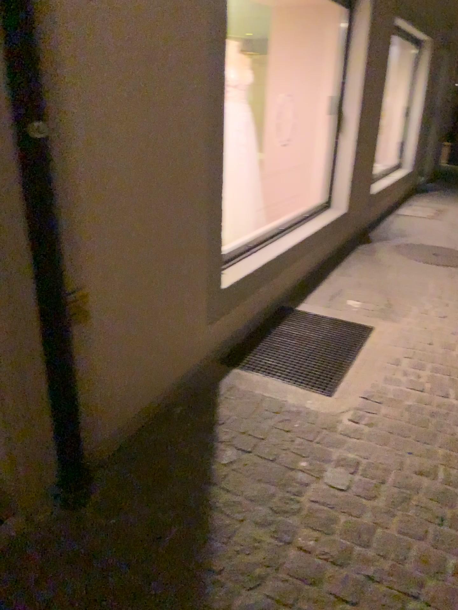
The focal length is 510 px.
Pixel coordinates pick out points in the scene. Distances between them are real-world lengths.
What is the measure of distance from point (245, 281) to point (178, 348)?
2.64 feet

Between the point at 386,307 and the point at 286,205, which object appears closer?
the point at 386,307

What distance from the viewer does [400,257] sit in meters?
4.61

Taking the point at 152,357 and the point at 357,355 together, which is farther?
the point at 357,355

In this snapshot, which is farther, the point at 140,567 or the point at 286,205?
the point at 286,205

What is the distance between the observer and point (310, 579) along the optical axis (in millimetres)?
1531

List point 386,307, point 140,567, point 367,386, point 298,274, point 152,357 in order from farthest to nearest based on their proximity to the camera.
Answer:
point 298,274 > point 386,307 > point 367,386 > point 152,357 > point 140,567

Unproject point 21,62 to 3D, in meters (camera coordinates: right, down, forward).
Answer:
(-0.50, -0.58, 1.23)

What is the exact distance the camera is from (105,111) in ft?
5.55

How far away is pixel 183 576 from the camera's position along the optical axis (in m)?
1.52

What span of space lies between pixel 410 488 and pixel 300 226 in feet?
8.45

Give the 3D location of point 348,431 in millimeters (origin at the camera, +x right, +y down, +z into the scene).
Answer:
(524, 580, 2203)

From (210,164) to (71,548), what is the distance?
170 cm

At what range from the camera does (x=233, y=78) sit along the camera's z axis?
4203 millimetres

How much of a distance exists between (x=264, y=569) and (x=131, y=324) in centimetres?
103

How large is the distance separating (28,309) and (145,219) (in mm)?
712

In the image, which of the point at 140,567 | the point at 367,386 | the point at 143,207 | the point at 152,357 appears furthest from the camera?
the point at 367,386

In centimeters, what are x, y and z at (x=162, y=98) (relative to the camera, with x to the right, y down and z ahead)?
(-26, -78, 197)

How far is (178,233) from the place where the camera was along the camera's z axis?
2289mm

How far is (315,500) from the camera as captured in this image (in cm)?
182

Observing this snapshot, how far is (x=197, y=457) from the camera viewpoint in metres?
2.02

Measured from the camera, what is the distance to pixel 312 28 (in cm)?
420

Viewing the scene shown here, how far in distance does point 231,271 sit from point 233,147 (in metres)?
1.92
